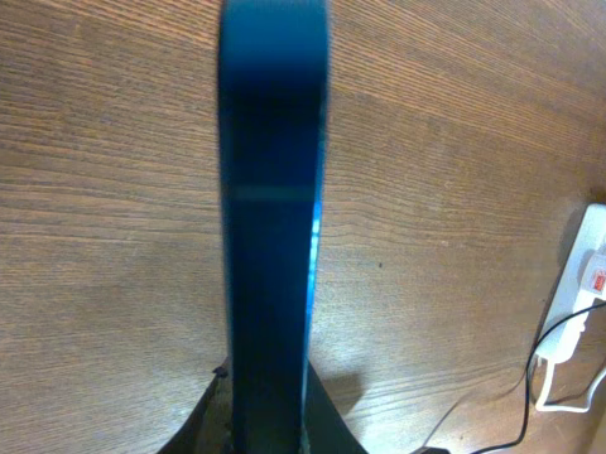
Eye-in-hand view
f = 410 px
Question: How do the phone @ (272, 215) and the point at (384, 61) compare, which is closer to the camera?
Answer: That's the phone @ (272, 215).

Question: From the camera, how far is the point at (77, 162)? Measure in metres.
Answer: That's 0.189 m.

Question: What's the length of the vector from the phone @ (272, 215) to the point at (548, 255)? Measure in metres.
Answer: Looks like 0.544 m.

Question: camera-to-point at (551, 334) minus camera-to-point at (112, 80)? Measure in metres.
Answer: The point at (551, 334) sits 0.355 m further back.

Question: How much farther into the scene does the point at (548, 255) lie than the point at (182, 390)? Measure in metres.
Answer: My estimate is 0.244 m.

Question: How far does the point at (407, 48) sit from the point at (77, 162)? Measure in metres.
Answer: Looks like 0.225 m.

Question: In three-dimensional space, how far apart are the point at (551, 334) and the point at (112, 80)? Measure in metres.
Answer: 0.579 m or so.

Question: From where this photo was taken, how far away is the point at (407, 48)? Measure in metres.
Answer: Its depth is about 0.288 m.

